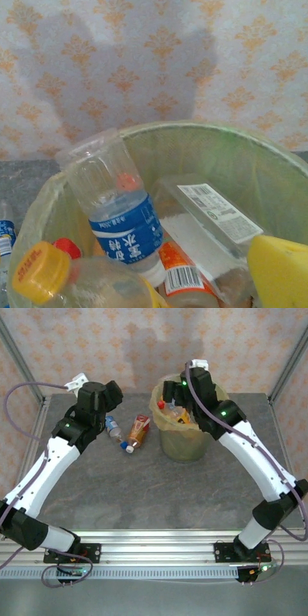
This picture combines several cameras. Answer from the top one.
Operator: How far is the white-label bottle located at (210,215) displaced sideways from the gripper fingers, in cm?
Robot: right 9.0
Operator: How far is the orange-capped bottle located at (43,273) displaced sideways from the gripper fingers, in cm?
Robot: left 4.5
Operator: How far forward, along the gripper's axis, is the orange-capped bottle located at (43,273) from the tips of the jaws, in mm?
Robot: 27
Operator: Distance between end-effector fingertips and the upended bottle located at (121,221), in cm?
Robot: 12.6
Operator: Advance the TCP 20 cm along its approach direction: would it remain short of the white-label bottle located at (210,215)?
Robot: No
